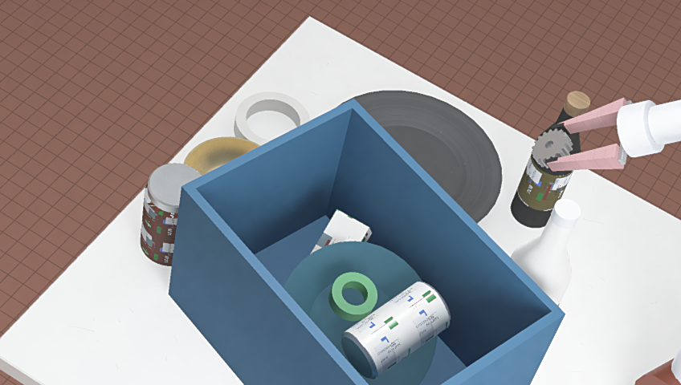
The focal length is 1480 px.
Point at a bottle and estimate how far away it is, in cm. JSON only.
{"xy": [543, 181], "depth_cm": 195.1}
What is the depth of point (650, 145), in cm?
174.2
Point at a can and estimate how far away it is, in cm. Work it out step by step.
Pixel: (396, 330)
Endpoints: (380, 307), (411, 352)
Span in pixels = √((411 - 380)² + (352 - 307)²) = 55 px
Real span ≈ 6.4 cm
Distance = focal length · real span / span in pixels = 1480 · 6.4 / 55 = 172.2 cm
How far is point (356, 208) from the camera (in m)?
1.907
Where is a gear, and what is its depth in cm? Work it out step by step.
Pixel: (552, 146)
Endpoints: (533, 157), (568, 136)
Span in pixels = √((568 - 533)² + (157 - 136)²) = 41 px
Real span ≈ 4.9 cm
Distance = focal length · real span / span in pixels = 1480 · 4.9 / 41 = 176.9 cm
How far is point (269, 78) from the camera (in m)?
2.122
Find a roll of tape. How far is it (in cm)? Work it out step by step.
Pixel: (360, 286)
Endpoints: (342, 318), (363, 275)
Span in pixels = √((363 - 342)² + (318 - 275)²) = 48 px
Real span ≈ 5.9 cm
Distance = focal length · real span / span in pixels = 1480 · 5.9 / 48 = 181.9 cm
